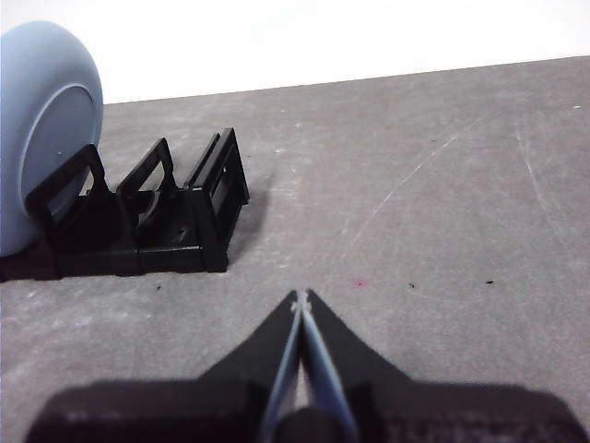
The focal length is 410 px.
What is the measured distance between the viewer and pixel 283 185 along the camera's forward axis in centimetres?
44.7

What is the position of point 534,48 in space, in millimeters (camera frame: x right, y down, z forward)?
(386, -286, 694)

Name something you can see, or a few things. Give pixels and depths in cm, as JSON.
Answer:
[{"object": "blue plate", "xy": [42, 130], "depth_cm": 31.1}, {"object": "rack", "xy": [157, 217], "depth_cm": 39.3}]

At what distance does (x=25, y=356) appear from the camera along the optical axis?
288 millimetres

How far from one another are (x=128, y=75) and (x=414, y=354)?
73.6 centimetres

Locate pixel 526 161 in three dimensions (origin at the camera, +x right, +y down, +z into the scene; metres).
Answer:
(0.228, -0.060, 0.425)

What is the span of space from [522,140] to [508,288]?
0.807 feet

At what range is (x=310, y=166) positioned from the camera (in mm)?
479

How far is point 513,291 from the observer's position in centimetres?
28.3

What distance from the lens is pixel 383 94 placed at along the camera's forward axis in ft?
2.141

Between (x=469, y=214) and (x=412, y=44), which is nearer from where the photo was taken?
(x=469, y=214)

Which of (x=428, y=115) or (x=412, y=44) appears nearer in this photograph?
(x=428, y=115)

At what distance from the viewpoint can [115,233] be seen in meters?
0.371

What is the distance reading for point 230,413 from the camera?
0.171 ft

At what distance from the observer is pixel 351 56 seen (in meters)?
0.726

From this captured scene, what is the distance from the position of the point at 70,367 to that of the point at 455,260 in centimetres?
28.0

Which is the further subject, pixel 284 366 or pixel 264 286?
pixel 264 286

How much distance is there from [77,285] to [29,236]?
5.6 centimetres
